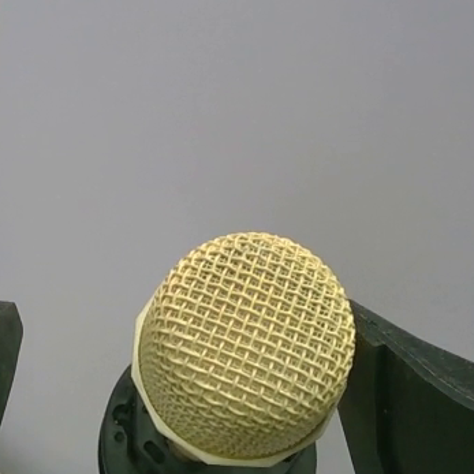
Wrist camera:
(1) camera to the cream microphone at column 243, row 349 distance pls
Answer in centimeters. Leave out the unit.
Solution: 10.2
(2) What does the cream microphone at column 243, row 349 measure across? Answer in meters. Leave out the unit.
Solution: 0.044
